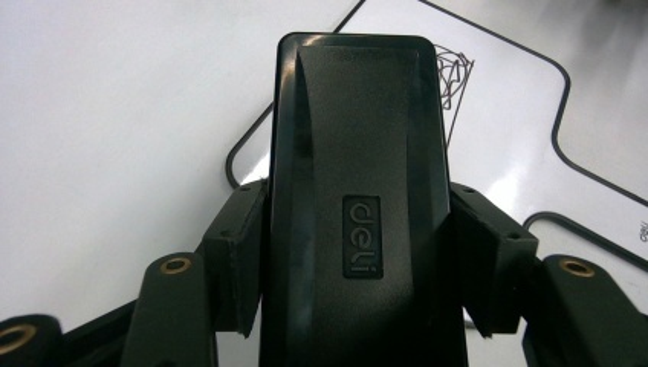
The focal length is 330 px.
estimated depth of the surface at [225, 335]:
14.5cm
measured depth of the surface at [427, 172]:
8.3cm
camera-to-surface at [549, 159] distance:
20.1cm
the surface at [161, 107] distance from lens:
19.5cm
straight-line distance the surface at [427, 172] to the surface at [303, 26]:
19.3cm
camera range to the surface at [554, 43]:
25.3cm
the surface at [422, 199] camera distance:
8.0cm
